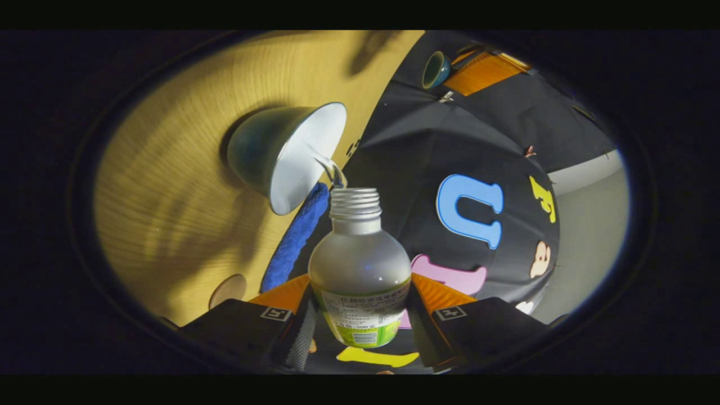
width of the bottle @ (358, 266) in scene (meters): 0.061
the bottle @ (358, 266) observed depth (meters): 0.094
